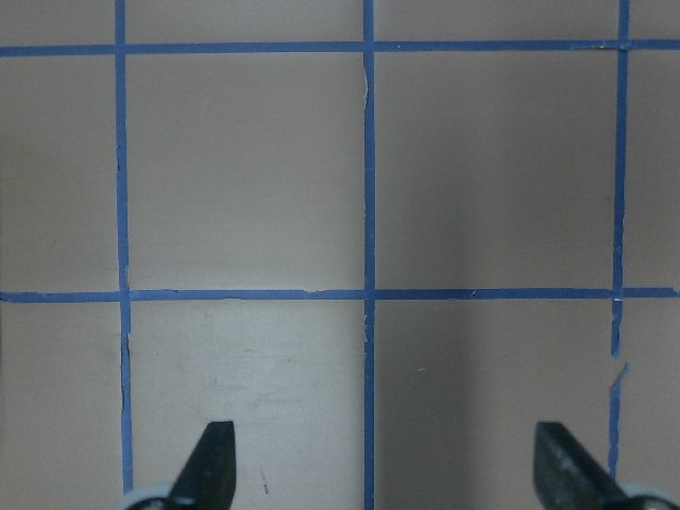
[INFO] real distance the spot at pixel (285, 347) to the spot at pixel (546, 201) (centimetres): 28.6
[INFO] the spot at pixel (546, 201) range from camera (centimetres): 46.7
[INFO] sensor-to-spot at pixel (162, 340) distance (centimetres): 47.3
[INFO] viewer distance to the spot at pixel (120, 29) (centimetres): 46.1
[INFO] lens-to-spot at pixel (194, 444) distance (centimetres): 47.8
